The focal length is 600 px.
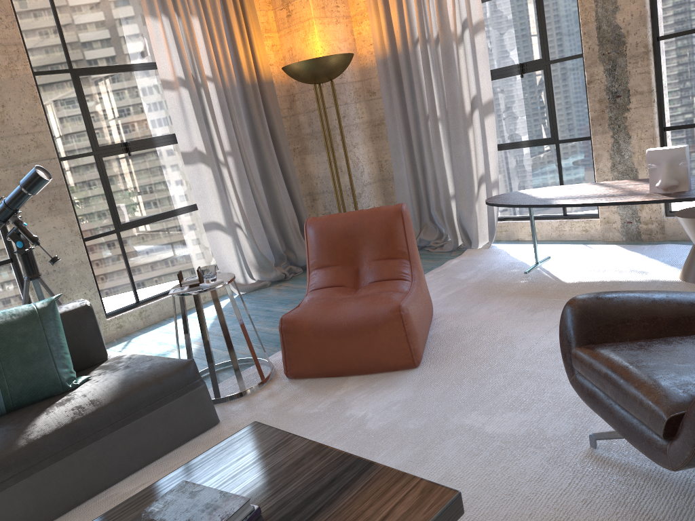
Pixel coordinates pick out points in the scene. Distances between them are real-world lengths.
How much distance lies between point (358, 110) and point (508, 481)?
4473 mm

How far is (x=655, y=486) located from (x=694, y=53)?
10.8 ft

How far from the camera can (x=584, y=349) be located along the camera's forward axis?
201 centimetres

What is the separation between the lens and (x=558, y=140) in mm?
4876

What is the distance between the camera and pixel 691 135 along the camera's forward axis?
4.22 m

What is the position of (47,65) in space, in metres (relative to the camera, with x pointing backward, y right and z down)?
(-4.42, -2.20, -1.43)

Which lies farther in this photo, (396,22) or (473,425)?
(396,22)

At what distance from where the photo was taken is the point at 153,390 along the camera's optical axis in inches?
107

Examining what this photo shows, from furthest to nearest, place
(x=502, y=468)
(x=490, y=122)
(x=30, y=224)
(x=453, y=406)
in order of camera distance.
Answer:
1. (x=490, y=122)
2. (x=30, y=224)
3. (x=453, y=406)
4. (x=502, y=468)

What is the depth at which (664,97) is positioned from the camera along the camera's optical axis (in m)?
4.27

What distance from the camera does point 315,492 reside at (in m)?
1.72

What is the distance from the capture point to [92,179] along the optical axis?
184 inches

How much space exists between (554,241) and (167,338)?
10.6 ft

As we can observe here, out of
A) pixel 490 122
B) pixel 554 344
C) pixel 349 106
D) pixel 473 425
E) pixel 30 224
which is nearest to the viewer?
pixel 473 425

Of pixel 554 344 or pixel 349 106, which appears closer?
pixel 554 344

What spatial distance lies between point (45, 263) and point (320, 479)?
3.41 metres

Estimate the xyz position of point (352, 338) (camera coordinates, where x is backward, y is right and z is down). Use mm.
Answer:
(-3134, 27, 405)

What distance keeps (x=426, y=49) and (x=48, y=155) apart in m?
3.12

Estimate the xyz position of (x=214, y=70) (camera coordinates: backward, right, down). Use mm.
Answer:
(-5146, -1140, -1628)

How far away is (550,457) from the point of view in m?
2.17

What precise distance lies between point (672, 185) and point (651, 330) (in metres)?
1.81

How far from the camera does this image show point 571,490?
78.2 inches

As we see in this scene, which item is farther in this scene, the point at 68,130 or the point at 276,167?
the point at 276,167
